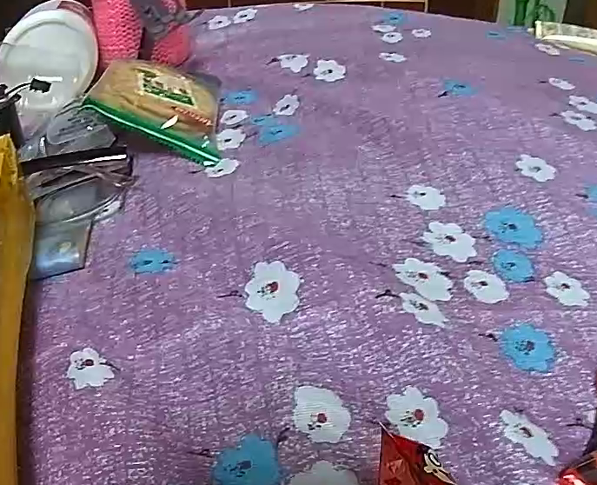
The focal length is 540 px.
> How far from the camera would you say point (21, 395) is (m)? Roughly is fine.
0.17
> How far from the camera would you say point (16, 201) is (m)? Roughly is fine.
0.22
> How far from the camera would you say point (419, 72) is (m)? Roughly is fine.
0.39
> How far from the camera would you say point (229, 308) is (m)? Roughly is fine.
0.19
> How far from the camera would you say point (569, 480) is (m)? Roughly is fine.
0.12
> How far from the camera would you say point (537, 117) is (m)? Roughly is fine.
0.33
